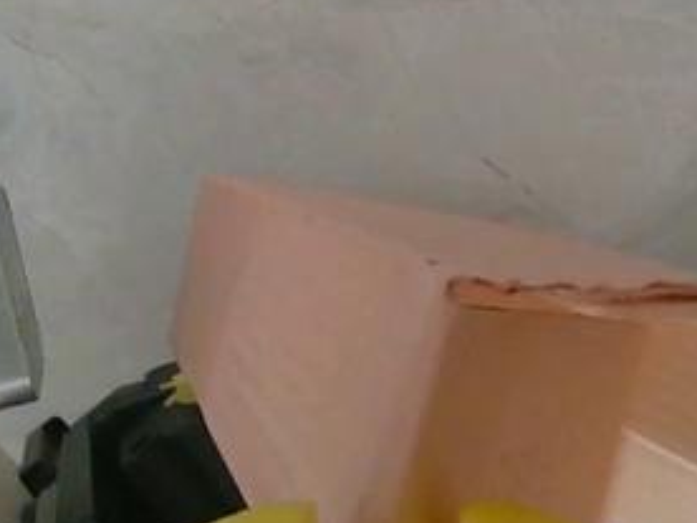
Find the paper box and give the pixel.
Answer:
[405, 377]

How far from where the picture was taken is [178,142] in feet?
1.104

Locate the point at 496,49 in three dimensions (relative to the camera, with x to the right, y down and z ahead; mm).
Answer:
(43, -62, 286)

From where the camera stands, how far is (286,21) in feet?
1.035

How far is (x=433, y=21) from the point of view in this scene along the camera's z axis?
11.56 inches

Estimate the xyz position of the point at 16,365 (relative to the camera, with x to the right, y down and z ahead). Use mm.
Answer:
(-64, 20, 194)

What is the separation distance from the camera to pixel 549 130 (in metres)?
0.281

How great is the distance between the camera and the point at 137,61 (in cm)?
34.2

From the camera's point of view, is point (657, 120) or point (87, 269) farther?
point (87, 269)

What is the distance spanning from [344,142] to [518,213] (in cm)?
6.0

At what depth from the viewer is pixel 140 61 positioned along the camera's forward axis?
1.120ft

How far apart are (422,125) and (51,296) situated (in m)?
0.156

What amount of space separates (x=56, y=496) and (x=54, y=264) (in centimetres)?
17.3

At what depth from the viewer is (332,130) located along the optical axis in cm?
31.1

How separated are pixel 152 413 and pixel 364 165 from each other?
113mm

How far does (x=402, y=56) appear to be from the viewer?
299mm
